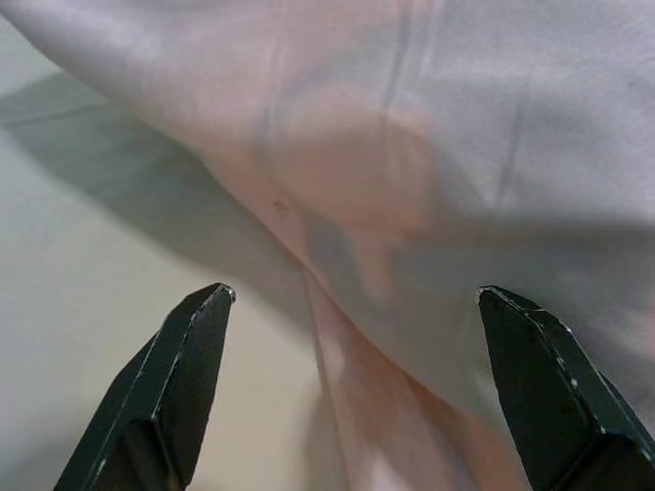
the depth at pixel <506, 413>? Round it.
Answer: 0.09m, roughly.
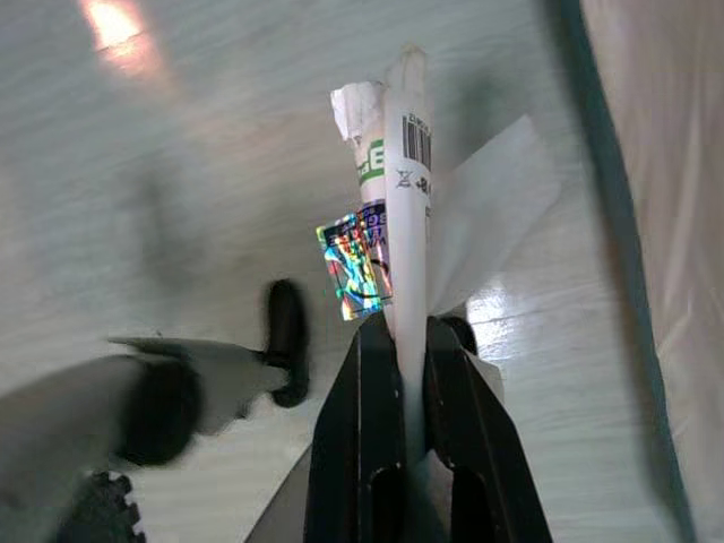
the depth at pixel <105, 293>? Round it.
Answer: 0.70m, roughly.
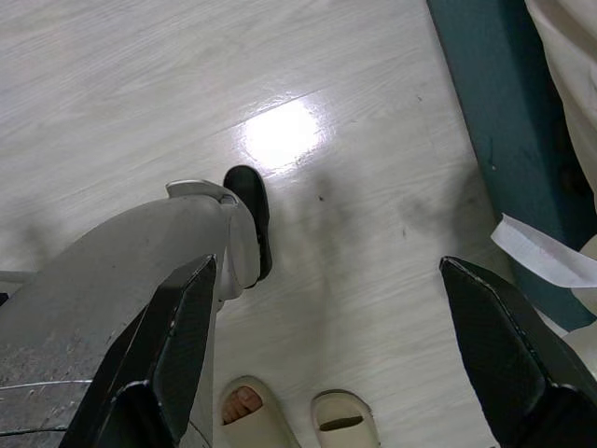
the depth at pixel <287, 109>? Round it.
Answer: 0.59m, roughly.
